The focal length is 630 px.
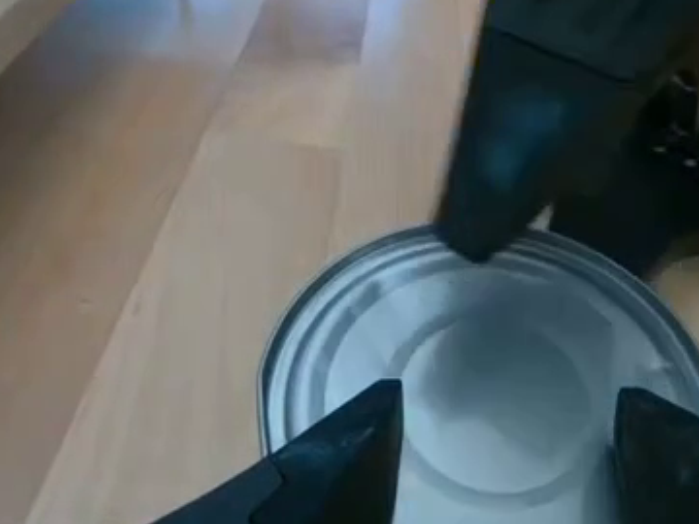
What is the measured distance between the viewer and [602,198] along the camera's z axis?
0.162 meters

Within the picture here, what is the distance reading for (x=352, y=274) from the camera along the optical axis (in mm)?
124

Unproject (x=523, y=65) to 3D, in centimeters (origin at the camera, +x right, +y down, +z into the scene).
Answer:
(2.7, -3.1, 9.7)

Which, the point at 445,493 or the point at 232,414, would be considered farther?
the point at 232,414

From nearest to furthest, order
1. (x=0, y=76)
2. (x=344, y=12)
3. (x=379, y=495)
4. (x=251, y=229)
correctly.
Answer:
(x=379, y=495) → (x=251, y=229) → (x=0, y=76) → (x=344, y=12)

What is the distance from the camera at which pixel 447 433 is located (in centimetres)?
10.6

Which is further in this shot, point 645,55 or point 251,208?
point 251,208

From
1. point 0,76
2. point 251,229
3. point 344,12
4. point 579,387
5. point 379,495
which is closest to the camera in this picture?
point 379,495

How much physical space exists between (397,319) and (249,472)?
53 millimetres

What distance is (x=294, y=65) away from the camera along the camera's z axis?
0.677ft

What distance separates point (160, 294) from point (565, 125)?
0.301 feet

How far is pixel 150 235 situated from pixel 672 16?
0.383 feet

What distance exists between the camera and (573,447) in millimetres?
101

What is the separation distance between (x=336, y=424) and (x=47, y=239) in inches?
3.73

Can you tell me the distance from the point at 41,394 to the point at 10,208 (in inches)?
1.99

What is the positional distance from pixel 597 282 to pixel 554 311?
11 mm

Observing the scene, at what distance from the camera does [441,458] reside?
0.104 meters

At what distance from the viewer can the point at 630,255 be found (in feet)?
0.491

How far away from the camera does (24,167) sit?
16.3 cm

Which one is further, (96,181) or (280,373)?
(96,181)

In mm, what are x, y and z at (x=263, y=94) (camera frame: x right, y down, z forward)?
(-24, -49, 194)

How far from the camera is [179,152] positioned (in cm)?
17.3

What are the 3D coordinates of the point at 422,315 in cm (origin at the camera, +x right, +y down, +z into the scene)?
(1.4, 1.0, 11.8)
